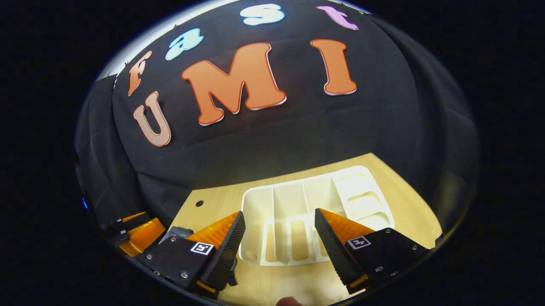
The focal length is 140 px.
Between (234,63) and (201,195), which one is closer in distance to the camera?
(234,63)

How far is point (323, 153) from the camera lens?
24.67 inches

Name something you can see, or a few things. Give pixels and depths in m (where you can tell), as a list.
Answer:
- white tray [357,191]: 0.277 m
- schoolbag [178,233]

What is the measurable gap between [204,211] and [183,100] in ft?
1.930

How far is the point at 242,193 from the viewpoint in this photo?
2.102 ft

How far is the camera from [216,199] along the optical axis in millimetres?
632

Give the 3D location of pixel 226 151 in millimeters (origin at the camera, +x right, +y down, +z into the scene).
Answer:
(-217, -27, 605)

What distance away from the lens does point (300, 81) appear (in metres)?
0.427

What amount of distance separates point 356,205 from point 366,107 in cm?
50.4

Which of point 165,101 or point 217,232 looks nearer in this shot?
point 217,232

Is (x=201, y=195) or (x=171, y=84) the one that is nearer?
(x=171, y=84)

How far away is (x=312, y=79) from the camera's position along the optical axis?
0.421 meters

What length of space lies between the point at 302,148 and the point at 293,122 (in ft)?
0.470

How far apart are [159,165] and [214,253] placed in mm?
860

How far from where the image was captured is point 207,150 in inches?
23.50

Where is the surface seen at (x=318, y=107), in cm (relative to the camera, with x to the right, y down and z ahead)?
(17.5, -22.2, 49.0)

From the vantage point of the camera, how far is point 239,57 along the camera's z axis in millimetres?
357

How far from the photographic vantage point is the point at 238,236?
4.44 inches
